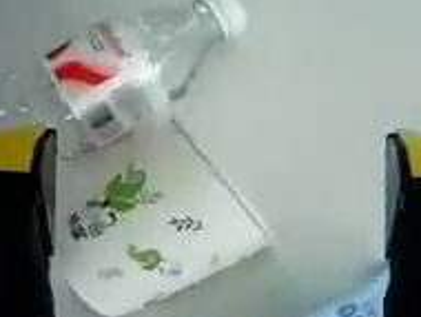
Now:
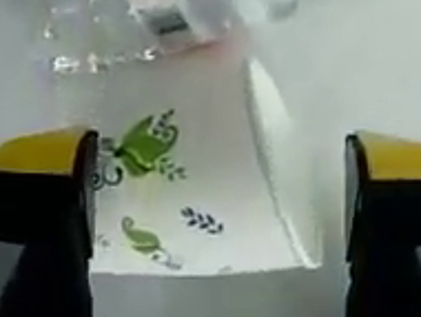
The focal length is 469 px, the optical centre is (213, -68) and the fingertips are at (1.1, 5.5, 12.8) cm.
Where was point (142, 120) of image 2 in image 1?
[113, 178]
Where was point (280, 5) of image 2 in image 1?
[174, 91]
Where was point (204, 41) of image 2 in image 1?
[127, 127]
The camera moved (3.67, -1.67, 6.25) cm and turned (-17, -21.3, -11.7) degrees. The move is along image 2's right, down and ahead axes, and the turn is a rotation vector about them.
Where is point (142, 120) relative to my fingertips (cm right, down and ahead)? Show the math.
Match in image 1: (113, 178)
Lens distortion: too large to triangulate
Estimated depth: about 13.8 cm
Right of the camera: about -2.2 cm
Down from the camera: about 5.9 cm
Offset = (right, down, depth) - fingertips = (-2.2, 5.9, 13.8) - (1.1, 5.5, 12.8) = (-3.3, 0.4, 1.0) cm
Between the fingers? maybe
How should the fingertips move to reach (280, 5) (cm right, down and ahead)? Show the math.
Match in image 1: (174, 91)
Lens distortion: too large to triangulate
Estimated depth: about 19.0 cm
Right of the camera = (x - centre x) * depth / focal length = (280 - 213) * 19.0 / 469 = 2.7 cm
Down from the camera = (y - centre y) * depth / focal length = (5 - (-68)) * 19.0 / 469 = 3.0 cm
Offset = (right, down, depth) - fingertips = (2.7, 3.0, 19.0) - (1.1, 5.5, 12.8) = (1.6, -2.5, 6.2) cm
Between the fingers? no
